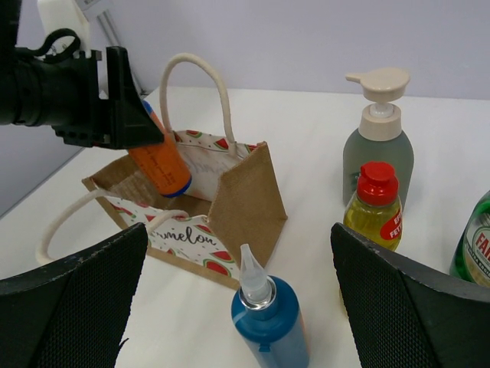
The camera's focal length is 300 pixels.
the orange bottle at column 161, row 161 vs the blue bottle at column 266, row 313 closer to fingers = the blue bottle
the grey-green pump bottle at column 380, row 139 side relative to gripper (left/right) = right
the canvas bag at column 232, row 202 along-axis offset from fingertips = 12.5 cm
